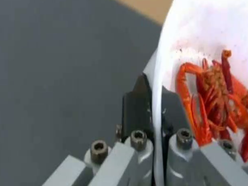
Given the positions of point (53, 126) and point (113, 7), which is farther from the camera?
point (113, 7)

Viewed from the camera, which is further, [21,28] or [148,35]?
[148,35]

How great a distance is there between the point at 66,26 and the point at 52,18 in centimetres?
2.7

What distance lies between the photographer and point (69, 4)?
407 millimetres

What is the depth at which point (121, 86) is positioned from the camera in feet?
1.307

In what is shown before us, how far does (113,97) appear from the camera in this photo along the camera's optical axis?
0.378m

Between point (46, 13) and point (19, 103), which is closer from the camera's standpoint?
point (19, 103)

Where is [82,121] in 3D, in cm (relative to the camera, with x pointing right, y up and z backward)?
(-6.8, -3.5, -32.9)

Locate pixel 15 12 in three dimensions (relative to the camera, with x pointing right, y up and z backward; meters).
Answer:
(-0.182, 0.103, -0.337)

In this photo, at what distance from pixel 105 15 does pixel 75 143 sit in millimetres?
238

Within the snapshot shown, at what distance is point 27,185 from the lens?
258mm

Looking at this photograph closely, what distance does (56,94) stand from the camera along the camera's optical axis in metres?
0.321

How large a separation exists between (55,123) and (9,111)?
63 millimetres

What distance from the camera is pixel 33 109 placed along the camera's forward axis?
0.295 metres

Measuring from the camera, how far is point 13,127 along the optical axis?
0.273 meters

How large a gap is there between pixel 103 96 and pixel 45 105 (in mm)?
103

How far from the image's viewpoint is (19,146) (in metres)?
0.268
